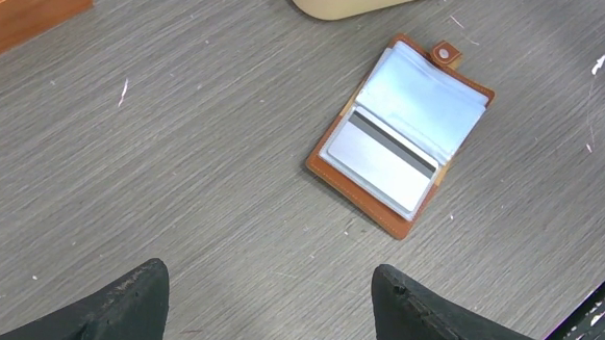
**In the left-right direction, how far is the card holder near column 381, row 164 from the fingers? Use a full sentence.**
I need to move sideways to line up with the card holder near column 381, row 164, and the move is 90 mm right.

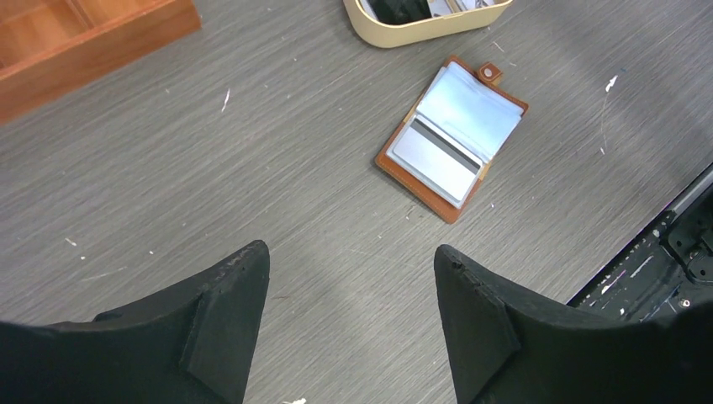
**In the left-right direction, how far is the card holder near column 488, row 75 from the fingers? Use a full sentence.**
I need to move sideways to line up with the card holder near column 488, row 75, and the move is 143 mm right.

